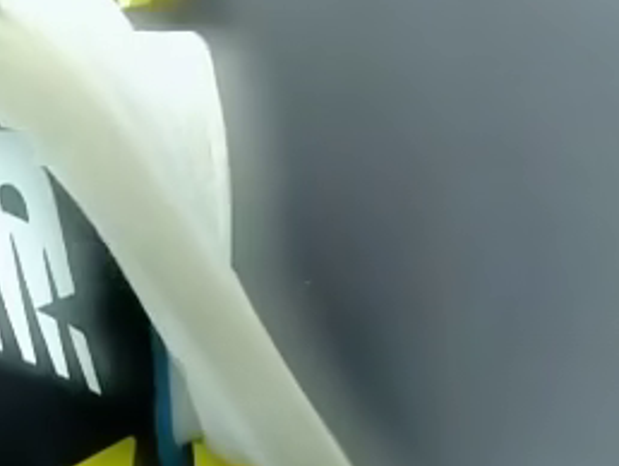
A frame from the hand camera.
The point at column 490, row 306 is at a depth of 133 millimeters.
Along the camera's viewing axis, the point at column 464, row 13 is 124 millimeters out.
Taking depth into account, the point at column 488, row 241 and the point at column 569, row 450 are 82 millimeters apart.
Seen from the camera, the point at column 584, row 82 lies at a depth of 130 millimeters.
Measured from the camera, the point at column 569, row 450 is 144 millimeters away.
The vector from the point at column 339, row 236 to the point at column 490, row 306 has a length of 48 millimeters.
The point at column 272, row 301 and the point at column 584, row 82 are 111 millimeters apart.
